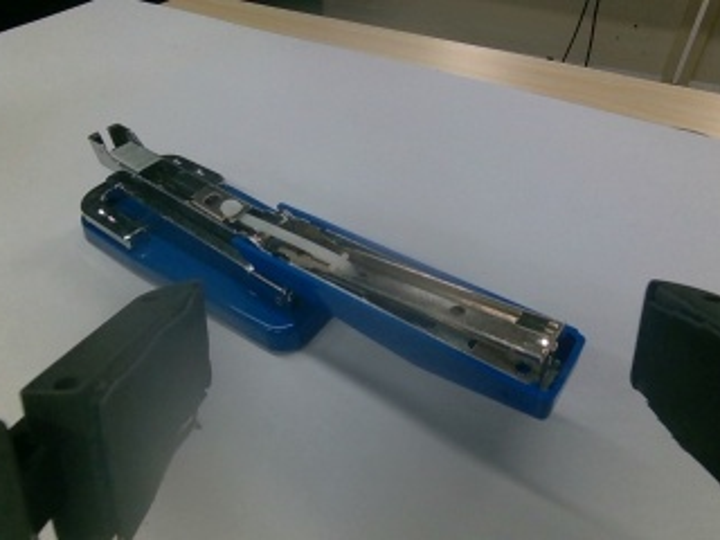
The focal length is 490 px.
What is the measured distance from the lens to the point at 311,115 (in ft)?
0.959

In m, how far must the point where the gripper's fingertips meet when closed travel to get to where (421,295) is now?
0.028

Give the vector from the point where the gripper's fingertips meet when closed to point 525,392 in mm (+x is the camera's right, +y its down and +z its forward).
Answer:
(29, 24, 8)

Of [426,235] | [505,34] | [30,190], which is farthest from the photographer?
[505,34]

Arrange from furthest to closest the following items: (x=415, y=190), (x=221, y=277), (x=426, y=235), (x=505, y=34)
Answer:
(x=505, y=34), (x=415, y=190), (x=426, y=235), (x=221, y=277)

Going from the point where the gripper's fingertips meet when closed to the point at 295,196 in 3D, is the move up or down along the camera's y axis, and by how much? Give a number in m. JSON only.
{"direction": "up", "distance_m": 0.042}

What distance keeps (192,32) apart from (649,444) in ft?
1.410

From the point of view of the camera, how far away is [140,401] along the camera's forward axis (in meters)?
0.068

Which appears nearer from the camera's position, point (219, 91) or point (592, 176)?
point (592, 176)

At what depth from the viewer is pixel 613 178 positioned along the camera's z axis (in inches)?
8.92

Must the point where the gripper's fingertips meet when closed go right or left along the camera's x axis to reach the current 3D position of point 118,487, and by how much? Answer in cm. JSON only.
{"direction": "left", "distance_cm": 4.2}

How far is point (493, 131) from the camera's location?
0.867 ft

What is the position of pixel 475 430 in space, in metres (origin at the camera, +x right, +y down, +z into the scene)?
(0.035, 0.049, 0.147)

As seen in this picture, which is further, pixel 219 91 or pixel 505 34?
pixel 505 34

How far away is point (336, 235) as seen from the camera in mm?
165

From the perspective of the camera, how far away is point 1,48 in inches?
16.48

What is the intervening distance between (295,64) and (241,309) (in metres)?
0.236

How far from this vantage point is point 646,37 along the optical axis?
3.752 feet

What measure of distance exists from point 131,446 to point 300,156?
0.214 meters

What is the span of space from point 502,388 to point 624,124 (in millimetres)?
203

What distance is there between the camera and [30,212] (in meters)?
0.246

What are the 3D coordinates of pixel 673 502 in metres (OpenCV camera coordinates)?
(0.084, 0.062, 0.127)

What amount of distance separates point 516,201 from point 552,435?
11.3 centimetres

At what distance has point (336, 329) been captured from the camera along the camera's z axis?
0.178m

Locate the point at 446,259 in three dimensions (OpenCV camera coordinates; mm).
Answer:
(35, -4, 199)

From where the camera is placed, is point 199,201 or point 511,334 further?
point 199,201

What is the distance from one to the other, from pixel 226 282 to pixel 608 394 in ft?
0.450
